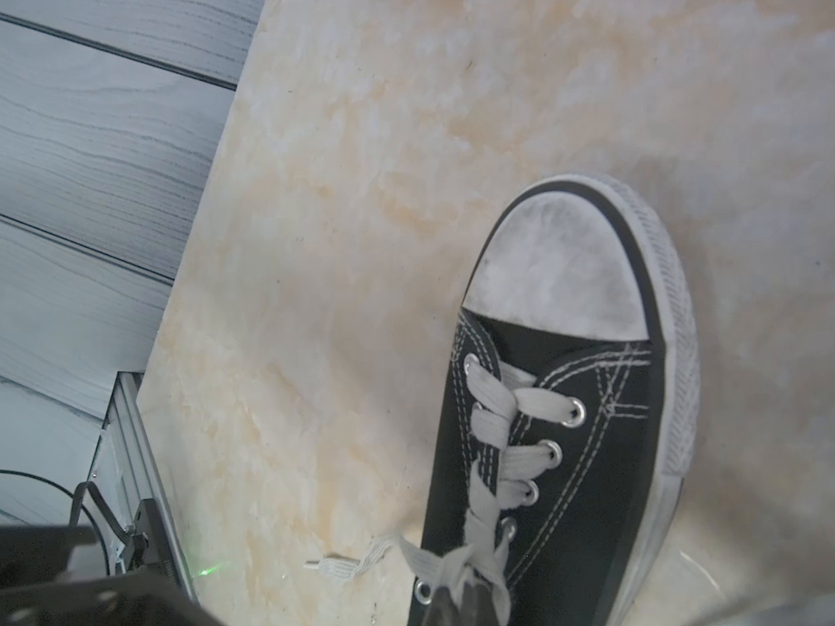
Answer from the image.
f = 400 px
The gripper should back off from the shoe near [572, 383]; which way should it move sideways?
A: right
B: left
B
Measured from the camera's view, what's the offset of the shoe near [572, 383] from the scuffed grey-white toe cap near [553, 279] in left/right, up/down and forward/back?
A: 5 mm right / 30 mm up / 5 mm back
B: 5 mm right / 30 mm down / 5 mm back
B
